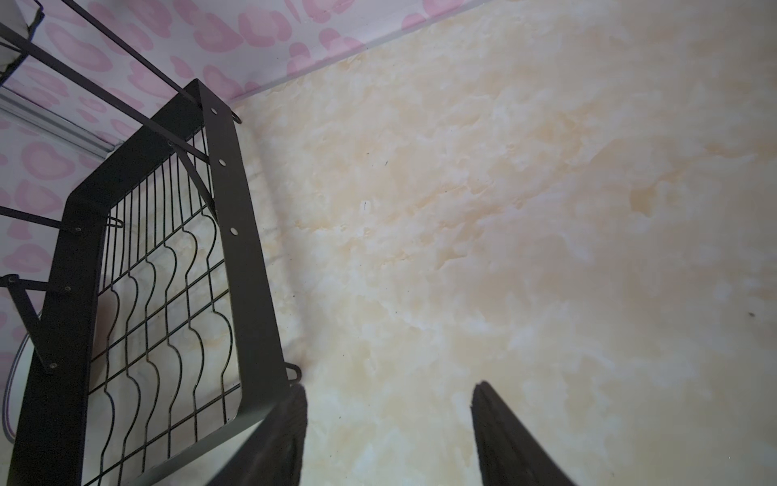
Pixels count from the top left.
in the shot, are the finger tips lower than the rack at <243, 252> yes
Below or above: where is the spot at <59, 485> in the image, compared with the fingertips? below
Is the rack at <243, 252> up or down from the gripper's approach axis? down
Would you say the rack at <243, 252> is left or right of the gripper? left
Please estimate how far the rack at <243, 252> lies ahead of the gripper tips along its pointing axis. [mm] approx. 167 mm
